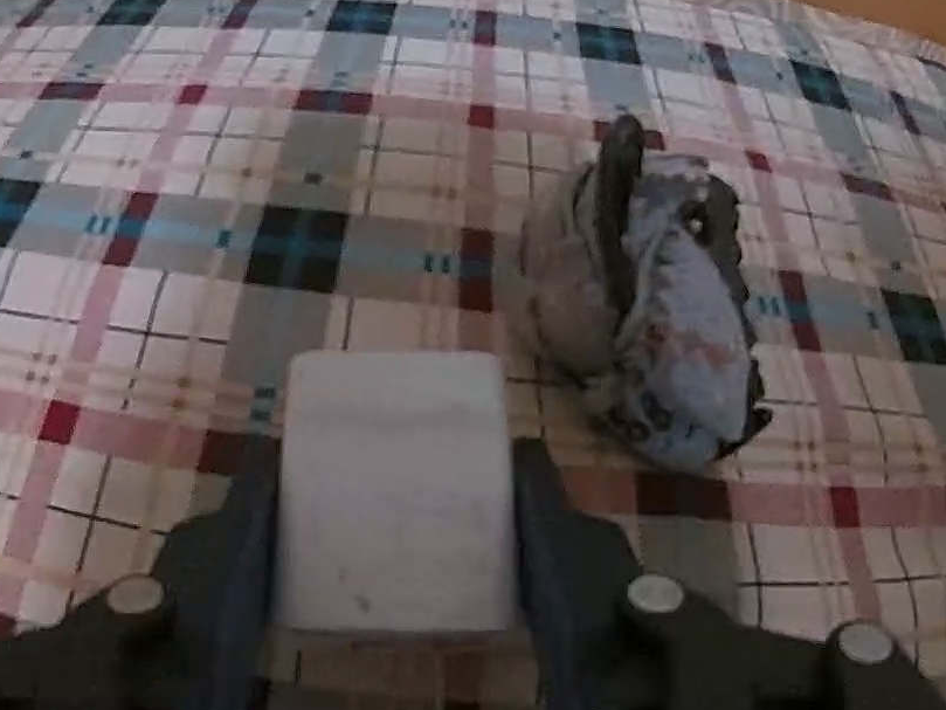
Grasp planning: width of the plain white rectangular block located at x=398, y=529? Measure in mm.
Approx. 35 mm.
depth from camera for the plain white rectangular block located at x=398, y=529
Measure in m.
Approx. 0.103 m.
